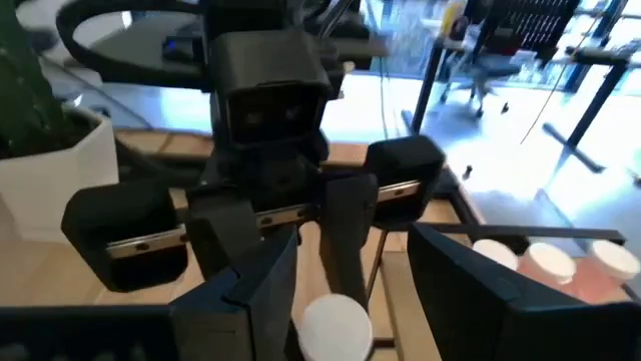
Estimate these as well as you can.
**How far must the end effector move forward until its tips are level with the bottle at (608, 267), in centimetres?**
7.4 cm in the pointing direction.

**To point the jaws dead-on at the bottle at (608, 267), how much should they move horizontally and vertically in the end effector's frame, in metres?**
Shift 0.165 m right and 0.066 m down.

